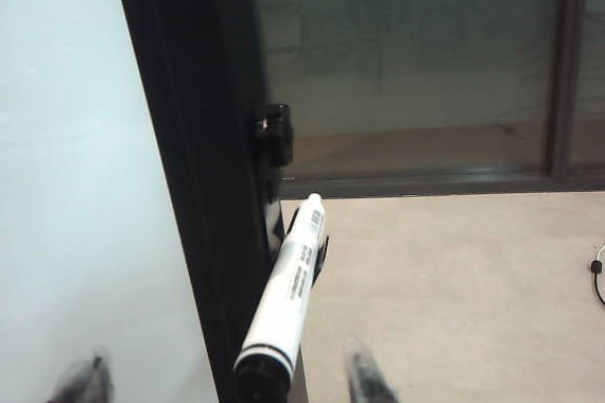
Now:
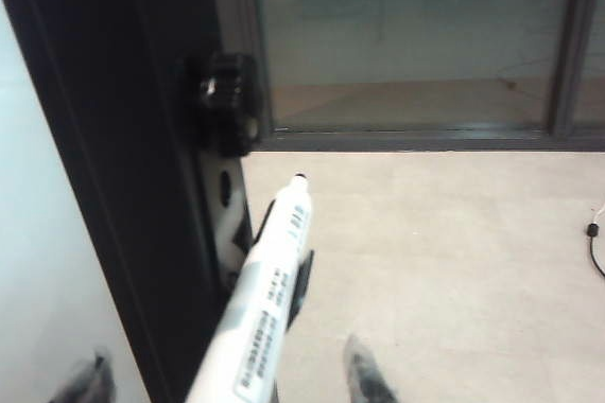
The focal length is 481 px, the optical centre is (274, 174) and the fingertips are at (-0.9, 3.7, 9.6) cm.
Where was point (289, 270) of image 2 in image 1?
[312, 247]
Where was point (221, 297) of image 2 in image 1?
[269, 263]
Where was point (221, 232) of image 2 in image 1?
[268, 221]
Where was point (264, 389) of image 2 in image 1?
[302, 305]
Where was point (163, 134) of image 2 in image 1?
[238, 153]
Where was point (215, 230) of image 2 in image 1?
[266, 218]
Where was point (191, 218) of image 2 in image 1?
[252, 208]
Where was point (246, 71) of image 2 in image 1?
[285, 114]
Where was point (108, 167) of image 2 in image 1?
[202, 174]
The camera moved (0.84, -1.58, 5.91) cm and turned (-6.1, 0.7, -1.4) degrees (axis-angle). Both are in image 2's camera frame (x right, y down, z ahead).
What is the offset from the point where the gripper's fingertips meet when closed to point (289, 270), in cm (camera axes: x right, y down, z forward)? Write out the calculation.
Same point in image 1: (312, 247)
Lens distortion: small
Corrected for the turn = (312, 247) rotated by (6.1, -0.7, 1.4) degrees = (305, 196)
Parallax in y = 196 - 270 = -74 px
Pixels from centre = 196 - 174 = 22 px
Depth = (focal length · move down - pixels from centre · move ahead) / parallax = (481 · (-1.58) - 22 · 5.91) / (-74) = (-759.98 - 130.02) / (-74) = -890 / (-74) = 12.0 cm
Right of the camera = (x - centre x) · depth / focal length = (289 - 274) · 12.0 / 481 = 0.4 cm
Down from the camera = (y - centre y) · depth / focal length = (270 - 174) · 12.0 / 481 = 2.4 cm
Offset = (right, down, depth) - fingertips = (0.4, 2.4, 12.0) - (-0.9, 3.7, 9.6) = (1.3, -1.3, 2.4) cm
Would closing now pinch that exact spot? no
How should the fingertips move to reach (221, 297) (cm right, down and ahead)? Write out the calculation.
Same point in image 1: (269, 263)
Lens distortion: small
Corrected for the turn = (269, 263) rotated by (6.1, -0.7, 1.4) degrees = (262, 211)
Parallax in y = 211 - 297 = -86 px
Pixels from centre = 211 - 174 = 37 px
Depth = (focal length · move down - pixels from centre · move ahead) / parallax = (481 · (-1.58) - 37 · 5.91) / (-86) = (-759.98 - 218.67) / (-86) = -978.65 / (-86) = 11.4 cm
Right of the camera = (x - centre x) · depth / focal length = (221 - 274) · 11.4 / 481 = -1.3 cm
Down from the camera = (y - centre y) · depth / focal length = (297 - 174) · 11.4 / 481 = 2.9 cm
Offset = (right, down, depth) - fingertips = (-1.3, 2.9, 11.4) - (-0.9, 3.7, 9.6) = (-0.4, -0.8, 1.8) cm
Would closing now pinch that exact spot? no
